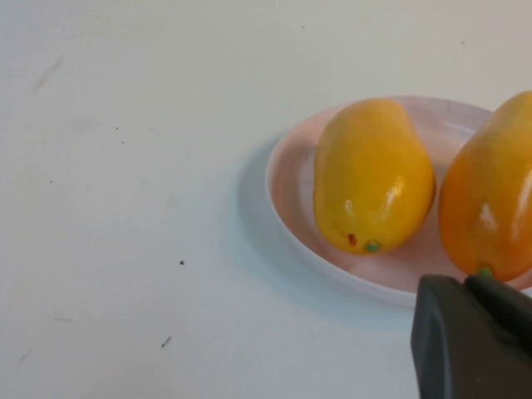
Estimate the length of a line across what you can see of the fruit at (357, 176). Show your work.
True size ≈ 6.1 cm
Endpoints: (314, 176), (434, 176)
Size in the image = 434 − 314 = 120 px
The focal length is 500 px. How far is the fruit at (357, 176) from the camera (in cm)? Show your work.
Distance = focal length × true size / size in the image = 500 × 6.1 / 120 = 25.4 cm
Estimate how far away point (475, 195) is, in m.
0.234
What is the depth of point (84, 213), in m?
0.323
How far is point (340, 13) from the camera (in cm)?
54.3
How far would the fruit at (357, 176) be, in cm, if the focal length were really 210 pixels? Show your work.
Distance = focal length × true size / size in the image = 210 × 6.1 / 120 = 10.7 cm
